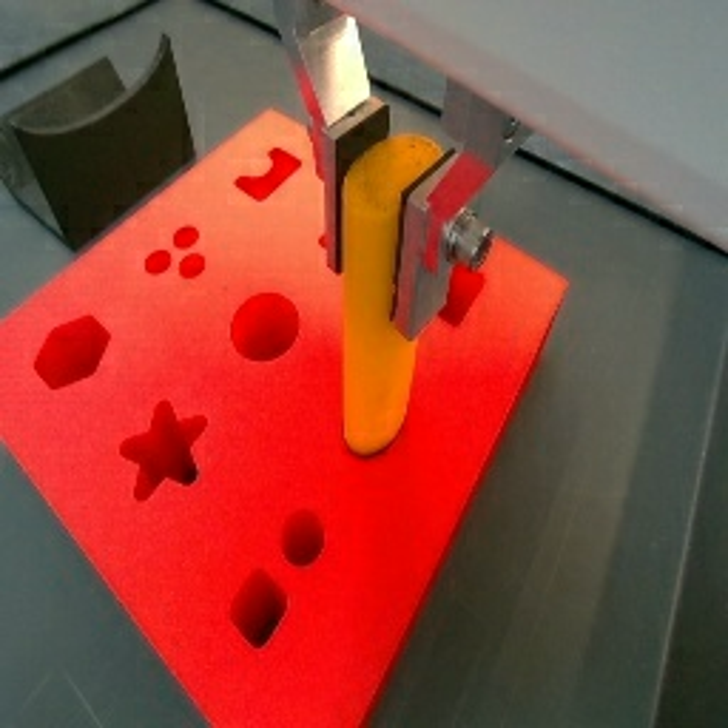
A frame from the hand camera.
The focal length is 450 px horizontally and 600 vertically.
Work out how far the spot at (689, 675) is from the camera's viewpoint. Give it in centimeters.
About 19.5 centimeters.
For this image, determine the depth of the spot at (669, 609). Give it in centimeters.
The depth is 21.3 centimeters.
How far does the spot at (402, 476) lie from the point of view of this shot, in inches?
Looks like 7.5 inches.
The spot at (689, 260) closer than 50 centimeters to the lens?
Yes
